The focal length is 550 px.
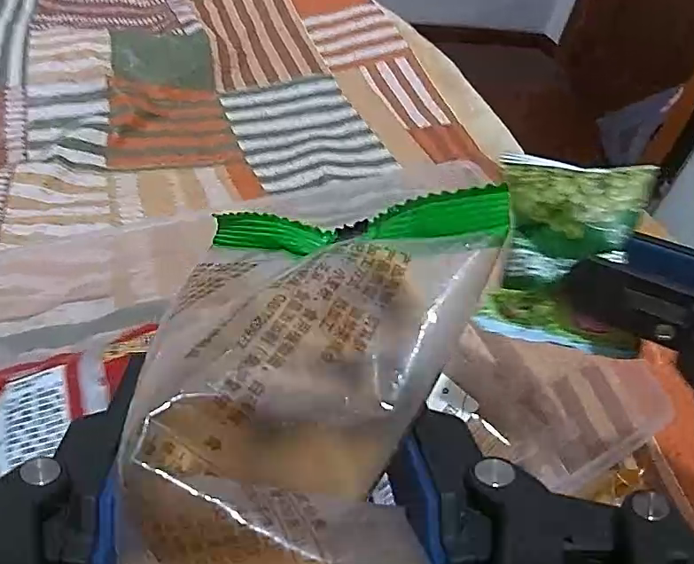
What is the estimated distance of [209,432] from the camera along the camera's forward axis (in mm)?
82

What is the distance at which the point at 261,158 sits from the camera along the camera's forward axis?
453 mm

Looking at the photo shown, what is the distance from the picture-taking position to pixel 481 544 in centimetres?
7.1

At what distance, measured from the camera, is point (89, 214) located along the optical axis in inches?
13.62

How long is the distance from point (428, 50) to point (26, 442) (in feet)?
1.870

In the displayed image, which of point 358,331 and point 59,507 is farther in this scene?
point 358,331

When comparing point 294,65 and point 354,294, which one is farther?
point 294,65

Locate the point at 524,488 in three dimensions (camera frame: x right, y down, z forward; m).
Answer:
(0.028, 0.032, 0.078)

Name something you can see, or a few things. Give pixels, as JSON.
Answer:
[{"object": "clear packet", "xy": [295, 411]}]

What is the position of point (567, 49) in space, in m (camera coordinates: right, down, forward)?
(0.974, -0.957, 2.045)

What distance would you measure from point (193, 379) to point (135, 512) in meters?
0.024

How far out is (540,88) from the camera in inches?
75.95

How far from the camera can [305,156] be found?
45.1 centimetres

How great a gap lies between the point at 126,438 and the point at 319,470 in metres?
0.032

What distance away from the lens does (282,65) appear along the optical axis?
21.57 inches

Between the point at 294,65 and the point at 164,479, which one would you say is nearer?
the point at 164,479

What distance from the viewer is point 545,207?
17.3 cm

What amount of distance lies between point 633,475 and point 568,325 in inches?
3.66
